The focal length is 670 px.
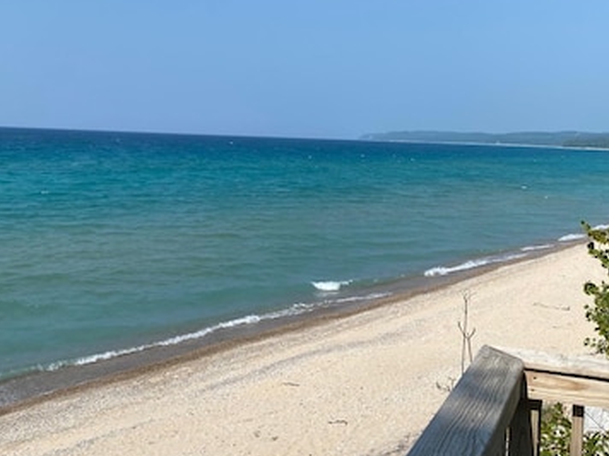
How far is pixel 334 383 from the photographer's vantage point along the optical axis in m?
9.97

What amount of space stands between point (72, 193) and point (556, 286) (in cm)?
2877

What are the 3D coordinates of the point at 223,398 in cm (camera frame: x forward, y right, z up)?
(947, -115, -239)

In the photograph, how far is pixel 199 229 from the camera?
25879 mm

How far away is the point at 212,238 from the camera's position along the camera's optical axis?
78.3 ft

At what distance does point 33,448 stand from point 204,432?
2090 mm

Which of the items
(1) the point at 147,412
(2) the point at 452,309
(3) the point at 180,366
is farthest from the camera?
(2) the point at 452,309

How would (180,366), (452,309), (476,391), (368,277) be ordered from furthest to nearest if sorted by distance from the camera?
(368,277) → (452,309) → (180,366) → (476,391)

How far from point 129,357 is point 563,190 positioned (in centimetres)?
4678

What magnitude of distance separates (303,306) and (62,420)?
7.60m

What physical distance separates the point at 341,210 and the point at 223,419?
25259 mm

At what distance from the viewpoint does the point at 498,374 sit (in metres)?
1.79

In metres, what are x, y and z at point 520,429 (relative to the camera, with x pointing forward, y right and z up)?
(1.93, 0.59, -0.56)

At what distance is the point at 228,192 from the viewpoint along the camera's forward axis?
42.2 meters

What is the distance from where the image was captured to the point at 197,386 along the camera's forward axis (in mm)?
10179

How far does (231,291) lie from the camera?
16748mm

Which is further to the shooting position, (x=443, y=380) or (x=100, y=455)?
(x=443, y=380)

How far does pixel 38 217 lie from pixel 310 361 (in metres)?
20.0

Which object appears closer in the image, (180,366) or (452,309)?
(180,366)

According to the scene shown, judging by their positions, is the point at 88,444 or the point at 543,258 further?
the point at 543,258

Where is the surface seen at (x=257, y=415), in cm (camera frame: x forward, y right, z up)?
(877, -62, -243)

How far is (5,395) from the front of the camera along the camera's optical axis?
33.5ft

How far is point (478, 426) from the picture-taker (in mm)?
1466
